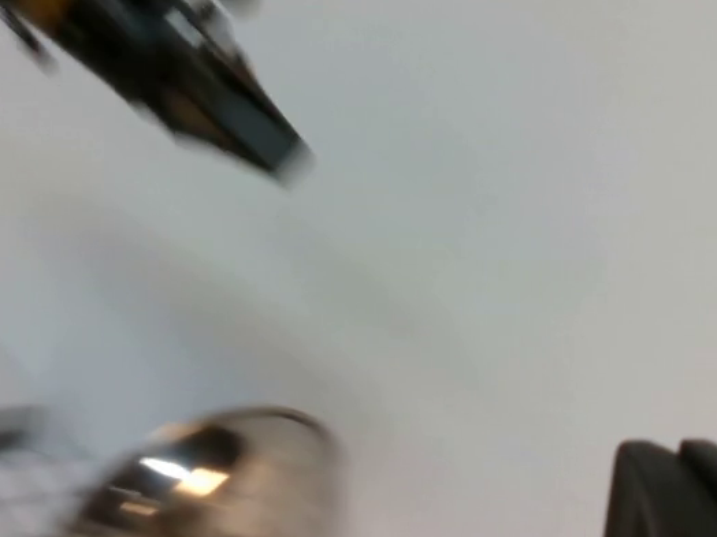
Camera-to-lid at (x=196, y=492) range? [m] 0.449
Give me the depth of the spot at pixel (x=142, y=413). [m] 0.792
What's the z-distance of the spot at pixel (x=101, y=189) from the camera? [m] 0.826
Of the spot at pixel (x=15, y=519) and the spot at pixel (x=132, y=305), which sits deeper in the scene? spot at pixel (x=132, y=305)
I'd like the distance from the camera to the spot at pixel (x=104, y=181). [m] 0.824
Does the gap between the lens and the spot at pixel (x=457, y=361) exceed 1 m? Nope
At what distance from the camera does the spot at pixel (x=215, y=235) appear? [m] 0.733
